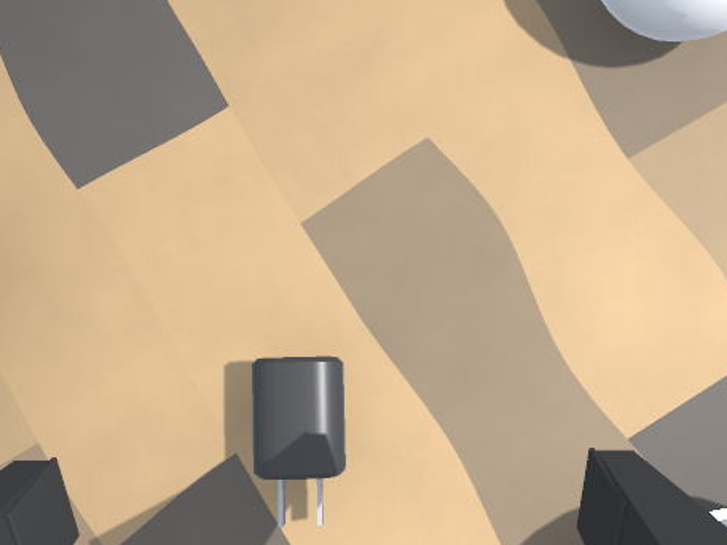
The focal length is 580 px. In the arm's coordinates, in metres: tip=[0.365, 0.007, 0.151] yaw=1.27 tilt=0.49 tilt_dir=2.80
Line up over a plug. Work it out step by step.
Plug: at (298, 423)
Spot straight below the gripper: (340, 444)
Error right in the image: about -0.013 m
Error up in the image: about 0.008 m
Image right, in the arm's axes = (cos(yaw), sin(yaw)) = (cos(1.27), sin(1.27)) = (0.296, 0.955)
Image up, in the arm's axes = (-sin(yaw), cos(yaw)) = (-0.955, 0.296)
Move = error right * image right + error up * image up = -0.013 * (0.296, 0.955) + 0.008 * (-0.955, 0.296) = (-0.011, -0.010) m
New position = tip + move = (0.365, 0.007) + (-0.011, -0.010) = (0.354, -0.003) m
Length of the move = sqrt((-0.011)^2 + (-0.010)^2) = 0.015 m
Lined up to begin with (within 0.02 m)? 0.015 < 0.02, so yes
